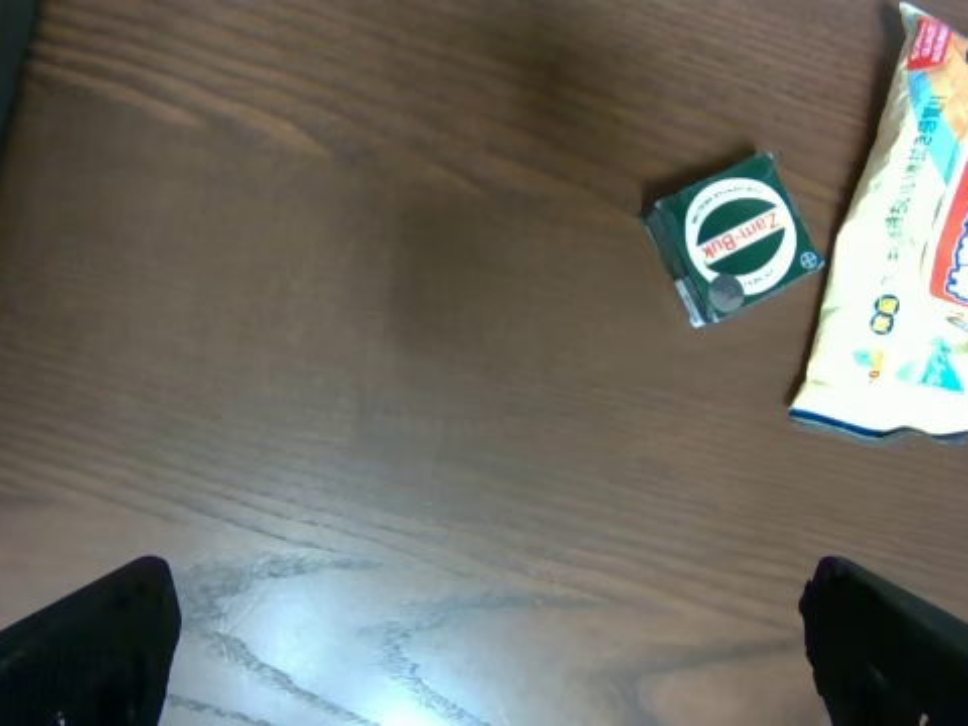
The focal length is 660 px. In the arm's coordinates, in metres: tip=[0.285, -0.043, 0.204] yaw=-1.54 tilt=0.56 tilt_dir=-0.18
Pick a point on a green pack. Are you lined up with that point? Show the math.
Green pack: at (729, 232)
Going straight down, the gripper lands at: (421, 478)
Error right in the image ≈ 0.139 m
Error up in the image ≈ 0.115 m
Image right, in the arm's axes = (cos(yaw), sin(yaw)) = (cos(-1.54), sin(-1.54)) = (0.031, -1.000)
Image up, in the arm's axes = (-sin(yaw), cos(yaw)) = (1.000, 0.031)
Move = error right * image right + error up * image up = 0.139 * (0.031, -1.000) + 0.115 * (1.000, 0.031) = (0.119, -0.135) m
Target = tip + move = (0.285, -0.043) + (0.119, -0.135) = (0.404, -0.178) m
Distance to move = sqrt(0.119^2 + (-0.135)^2) = 0.180 m
Lined up (within 0.02 m)? 0.180 >= 0.02, so no
